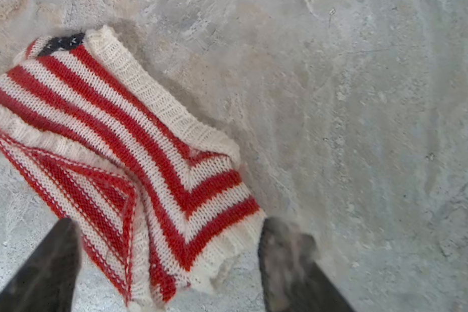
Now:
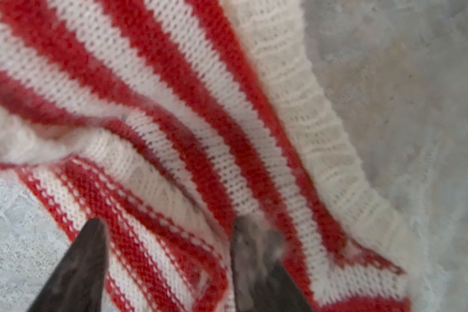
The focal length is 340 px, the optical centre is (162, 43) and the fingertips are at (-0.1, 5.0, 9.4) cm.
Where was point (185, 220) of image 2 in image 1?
[107, 168]
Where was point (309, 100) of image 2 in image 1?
[150, 87]
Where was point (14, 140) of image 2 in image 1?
[15, 124]
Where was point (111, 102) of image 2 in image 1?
[57, 108]
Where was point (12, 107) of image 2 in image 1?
[14, 111]
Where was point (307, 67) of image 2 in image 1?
[145, 74]
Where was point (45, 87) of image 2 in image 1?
[26, 101]
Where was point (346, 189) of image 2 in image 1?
[185, 126]
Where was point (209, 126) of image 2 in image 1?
[106, 113]
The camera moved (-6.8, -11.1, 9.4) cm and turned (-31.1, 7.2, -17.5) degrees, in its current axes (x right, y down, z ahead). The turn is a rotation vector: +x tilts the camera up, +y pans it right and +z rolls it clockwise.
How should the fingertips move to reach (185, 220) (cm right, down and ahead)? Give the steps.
Same point in image 1: (107, 168)
Lens distortion: small
Without the rotation = (107, 168) rotated by (31.1, -7.2, 17.5) degrees = (57, -48)
Disparity in y = -48 - 220 = -268 px
Pixels from centre = -48 - 43 = -91 px
Depth = (focal length × move down - pixels from centre × move ahead) / disparity = (340 × (-11.1) - (-91) × 9.4) / (-268) = (-3774 - (-855.4)) / (-268) = -2918.6 / (-268) = 10.9 cm
Right of the camera ≈ 0.8 cm
Down from the camera ≈ 5.3 cm
Offset = (right, down, depth) - fingertips = (0.8, 5.3, 10.9) - (-0.1, 5.0, 9.4) = (0.9, 0.3, 1.5) cm
If I closed now, would that point be between the fingertips? maybe
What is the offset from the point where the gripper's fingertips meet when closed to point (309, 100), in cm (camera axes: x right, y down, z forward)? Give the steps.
Same point in image 1: (150, 87)
Lens distortion: small
Without the rotation = (150, 87) rotated by (31.1, -7.2, 17.5) degrees = (120, -118)
Disparity in y = -118 - 100 = -218 px
Pixels from centre = -118 - 43 = -161 px
Depth = (focal length × move down - pixels from centre × move ahead) / disparity = (340 × (-11.1) - (-161) × 9.4) / (-218) = (-3774 - (-1513.4)) / (-218) = -2260.6 / (-218) = 10.4 cm
Right of the camera = (x - centre x) × depth / focal length = (309 - 162) × 10.4 / 340 = 4.5 cm
Down from the camera = (y - centre y) × depth / focal length = (100 - 43) × 10.4 / 340 = 1.7 cm
Offset = (right, down, depth) - fingertips = (4.5, 1.7, 10.4) - (-0.1, 5.0, 9.4) = (4.6, -3.3, 1.0) cm
If I closed now, would that point be between the fingertips? no
